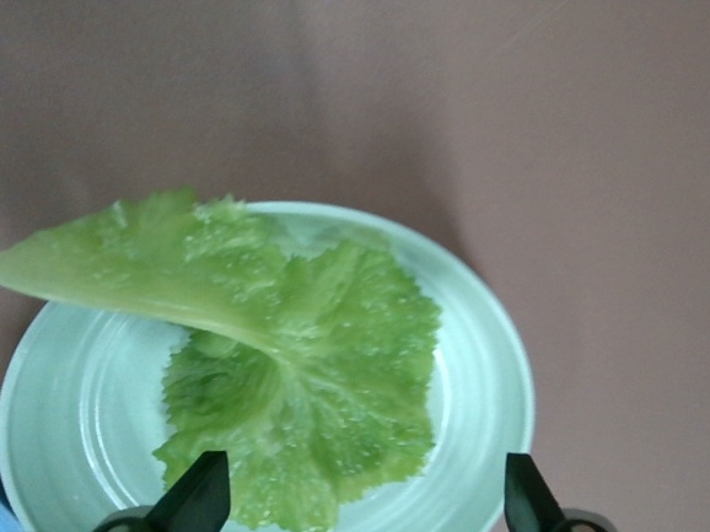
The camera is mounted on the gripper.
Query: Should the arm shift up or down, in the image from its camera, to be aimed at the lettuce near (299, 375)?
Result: up
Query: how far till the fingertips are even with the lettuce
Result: ~16 mm
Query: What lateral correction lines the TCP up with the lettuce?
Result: 26 mm to the left
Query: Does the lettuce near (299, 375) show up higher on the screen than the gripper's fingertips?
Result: yes
